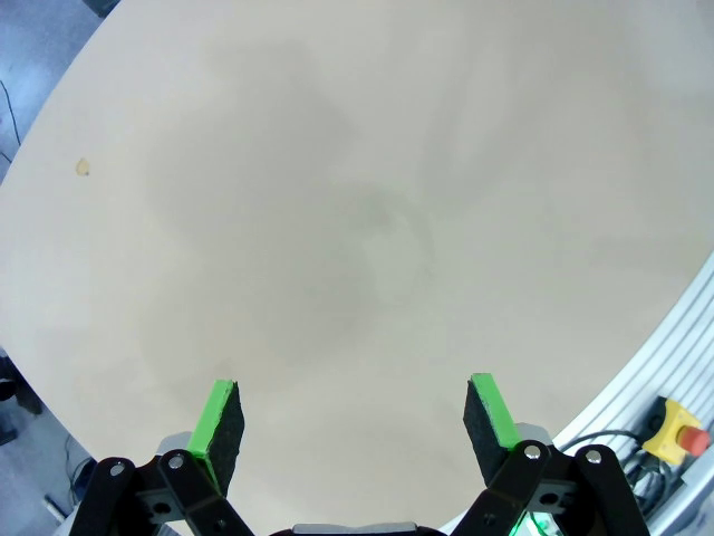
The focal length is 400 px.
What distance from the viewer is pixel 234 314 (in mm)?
323

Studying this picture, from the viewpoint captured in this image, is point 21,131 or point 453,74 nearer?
point 453,74

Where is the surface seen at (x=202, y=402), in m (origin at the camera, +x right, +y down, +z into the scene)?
(-0.139, 0.115, 0.338)

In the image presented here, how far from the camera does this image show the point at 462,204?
301 millimetres

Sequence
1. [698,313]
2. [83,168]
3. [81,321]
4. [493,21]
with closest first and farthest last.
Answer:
[493,21] → [83,168] → [81,321] → [698,313]

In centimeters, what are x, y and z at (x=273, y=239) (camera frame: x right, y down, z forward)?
(-6.4, -2.8, 31.2)

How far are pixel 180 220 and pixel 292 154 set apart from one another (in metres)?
0.11

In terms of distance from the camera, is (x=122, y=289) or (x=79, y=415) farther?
(x=79, y=415)

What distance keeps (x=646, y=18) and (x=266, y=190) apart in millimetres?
401

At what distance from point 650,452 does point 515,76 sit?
507 millimetres

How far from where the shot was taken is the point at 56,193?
31.5 centimetres

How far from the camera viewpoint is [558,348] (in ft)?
1.03

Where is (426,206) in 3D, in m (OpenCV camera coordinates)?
(0.054, -0.053, 0.303)

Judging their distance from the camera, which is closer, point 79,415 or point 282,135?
point 282,135

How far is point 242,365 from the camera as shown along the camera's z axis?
33.0cm

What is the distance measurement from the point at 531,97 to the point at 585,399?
26.8 centimetres

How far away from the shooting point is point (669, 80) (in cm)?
27.0

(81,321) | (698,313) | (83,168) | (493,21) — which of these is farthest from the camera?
(698,313)

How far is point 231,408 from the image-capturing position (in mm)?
128

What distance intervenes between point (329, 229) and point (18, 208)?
0.34 meters

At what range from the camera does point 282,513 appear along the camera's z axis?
0.35 metres

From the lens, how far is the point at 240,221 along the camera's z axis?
0.31m

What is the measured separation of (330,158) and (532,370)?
0.24m
